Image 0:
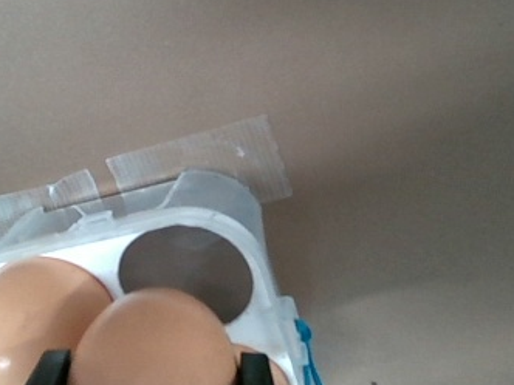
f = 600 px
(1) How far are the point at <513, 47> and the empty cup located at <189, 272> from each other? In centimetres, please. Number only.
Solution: 11.7
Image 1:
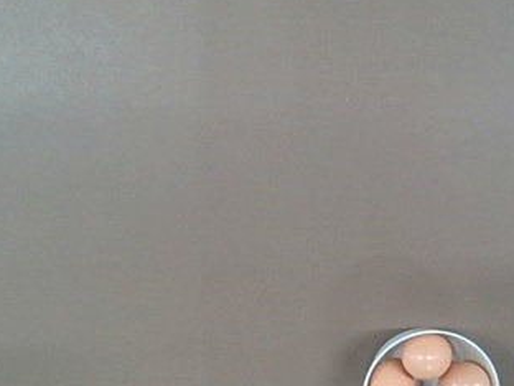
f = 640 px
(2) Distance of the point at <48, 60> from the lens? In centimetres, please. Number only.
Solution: 56.6
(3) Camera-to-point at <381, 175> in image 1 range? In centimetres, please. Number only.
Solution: 55.7
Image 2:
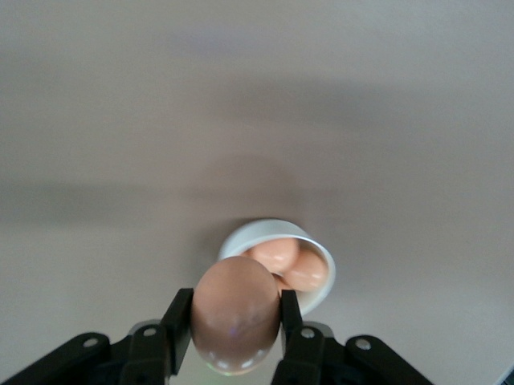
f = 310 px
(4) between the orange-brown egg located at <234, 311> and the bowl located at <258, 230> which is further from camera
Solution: bowl
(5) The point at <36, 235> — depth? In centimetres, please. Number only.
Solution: 27.8
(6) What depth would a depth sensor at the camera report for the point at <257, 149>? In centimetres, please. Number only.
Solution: 27.9
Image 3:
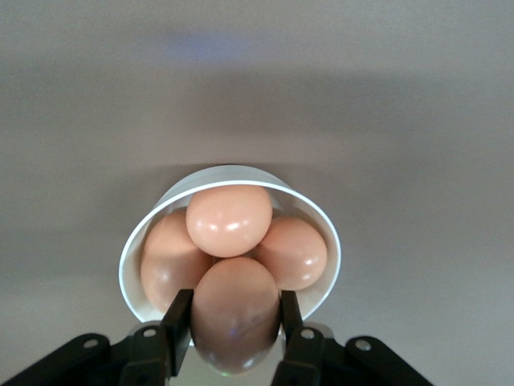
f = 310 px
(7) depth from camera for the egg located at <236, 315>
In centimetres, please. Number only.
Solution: 13.0
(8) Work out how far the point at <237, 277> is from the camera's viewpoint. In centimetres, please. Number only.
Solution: 14.2
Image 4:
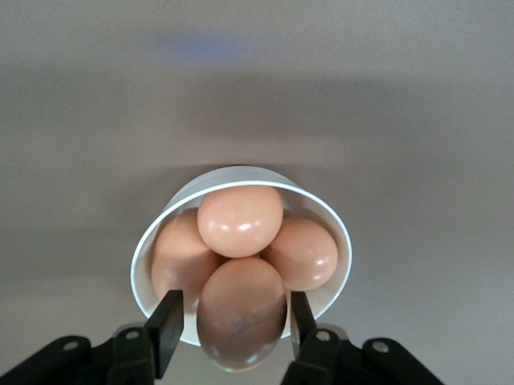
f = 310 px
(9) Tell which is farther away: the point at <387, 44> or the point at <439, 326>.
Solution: point at <439, 326>
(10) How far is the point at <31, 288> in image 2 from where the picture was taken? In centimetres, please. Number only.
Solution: 30.3
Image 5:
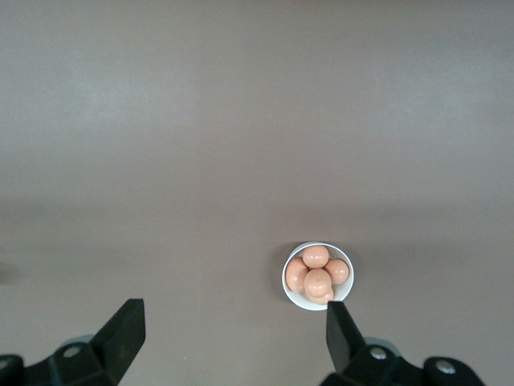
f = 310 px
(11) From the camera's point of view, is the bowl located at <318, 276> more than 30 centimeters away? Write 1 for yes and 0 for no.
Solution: 1
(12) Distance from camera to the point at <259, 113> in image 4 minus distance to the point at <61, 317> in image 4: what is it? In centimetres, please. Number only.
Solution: -4.6
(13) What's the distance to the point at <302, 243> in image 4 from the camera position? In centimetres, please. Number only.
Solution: 16.4
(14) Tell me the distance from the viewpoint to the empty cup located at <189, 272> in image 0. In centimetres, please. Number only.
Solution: 18.1
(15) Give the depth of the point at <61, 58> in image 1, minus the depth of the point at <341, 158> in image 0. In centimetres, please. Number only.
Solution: 36.6
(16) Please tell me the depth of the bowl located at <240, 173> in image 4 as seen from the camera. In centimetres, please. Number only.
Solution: 16.1
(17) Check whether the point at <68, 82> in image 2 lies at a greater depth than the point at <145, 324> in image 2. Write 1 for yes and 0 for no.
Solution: 1
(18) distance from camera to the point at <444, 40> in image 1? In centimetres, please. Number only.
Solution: 54.3
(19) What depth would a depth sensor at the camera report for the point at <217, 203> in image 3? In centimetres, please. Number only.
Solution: 14.4
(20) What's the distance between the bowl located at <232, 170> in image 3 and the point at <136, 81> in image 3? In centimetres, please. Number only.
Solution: 6.5
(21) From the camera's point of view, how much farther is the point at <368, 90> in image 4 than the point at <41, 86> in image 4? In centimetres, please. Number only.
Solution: 2.8
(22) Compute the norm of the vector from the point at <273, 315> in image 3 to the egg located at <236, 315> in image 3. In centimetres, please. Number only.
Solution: 1.8
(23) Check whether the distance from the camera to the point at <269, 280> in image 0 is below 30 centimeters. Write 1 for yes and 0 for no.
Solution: 1
